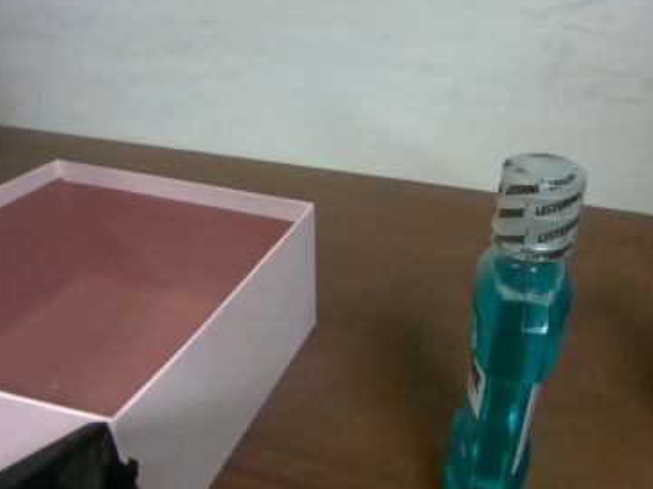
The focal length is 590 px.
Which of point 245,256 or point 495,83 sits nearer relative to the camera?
point 245,256

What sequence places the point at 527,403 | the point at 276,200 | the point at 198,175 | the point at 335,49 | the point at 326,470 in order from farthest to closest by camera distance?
1. the point at 198,175
2. the point at 335,49
3. the point at 276,200
4. the point at 326,470
5. the point at 527,403

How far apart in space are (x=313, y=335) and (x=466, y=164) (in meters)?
0.296

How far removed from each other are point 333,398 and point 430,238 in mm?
219

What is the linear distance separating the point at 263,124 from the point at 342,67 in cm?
11.6

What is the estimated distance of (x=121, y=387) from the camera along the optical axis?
0.364 metres

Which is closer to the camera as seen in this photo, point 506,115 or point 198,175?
point 506,115

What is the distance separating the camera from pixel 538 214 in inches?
7.70

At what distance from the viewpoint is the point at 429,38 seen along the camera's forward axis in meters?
0.560

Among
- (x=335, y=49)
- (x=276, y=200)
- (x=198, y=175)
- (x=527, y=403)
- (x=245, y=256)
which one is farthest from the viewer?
(x=198, y=175)

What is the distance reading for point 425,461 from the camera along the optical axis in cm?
30.9

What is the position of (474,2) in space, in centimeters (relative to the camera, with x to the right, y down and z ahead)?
(13.8, -22.7, 53.0)

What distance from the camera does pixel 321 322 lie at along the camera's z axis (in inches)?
16.41

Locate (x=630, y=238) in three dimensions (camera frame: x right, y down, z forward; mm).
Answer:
(290, -6, 525)

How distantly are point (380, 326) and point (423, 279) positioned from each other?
2.82 inches

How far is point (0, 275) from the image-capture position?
1.322 ft

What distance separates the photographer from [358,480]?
0.300 metres

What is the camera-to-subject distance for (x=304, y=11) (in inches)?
23.11

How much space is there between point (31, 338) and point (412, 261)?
0.281 metres

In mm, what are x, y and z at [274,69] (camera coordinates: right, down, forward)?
(-53, -186, 627)

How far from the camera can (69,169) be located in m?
0.421

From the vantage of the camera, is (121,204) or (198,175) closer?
(121,204)

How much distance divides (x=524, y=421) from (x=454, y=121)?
41.5 cm
